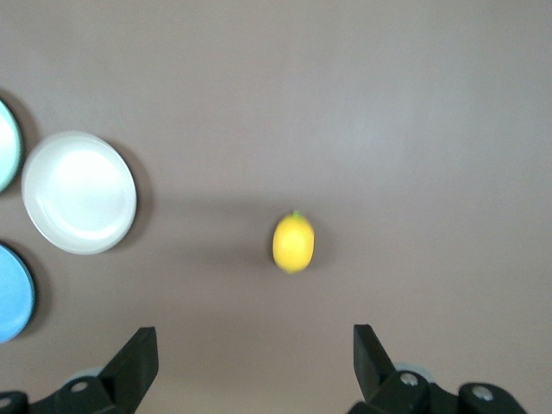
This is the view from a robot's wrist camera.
For a 40 mm opening, is the lemon at (294,233) narrow enough?
No

Depth to the plate at (79,189), please. Roughly is fine.
~542 mm

Please tell me how long the lemon at (294,233) is. Roughly is fine.
~87 mm

Tell me the distance between the plate at (79,189) and the lemon at (294,233). Roughly is fine.
~362 mm

